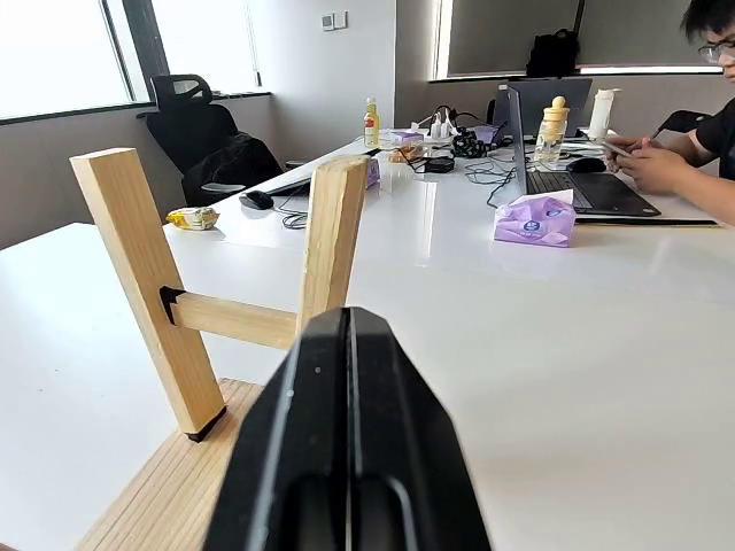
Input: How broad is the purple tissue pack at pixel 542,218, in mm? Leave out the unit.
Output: 83
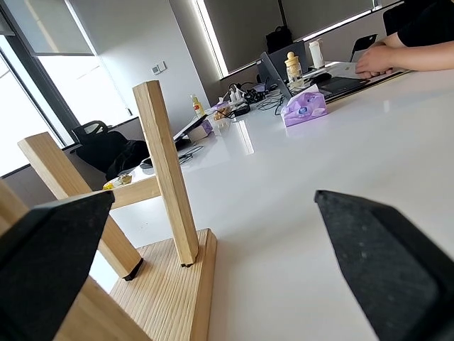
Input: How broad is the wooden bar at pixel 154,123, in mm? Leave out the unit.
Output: 26
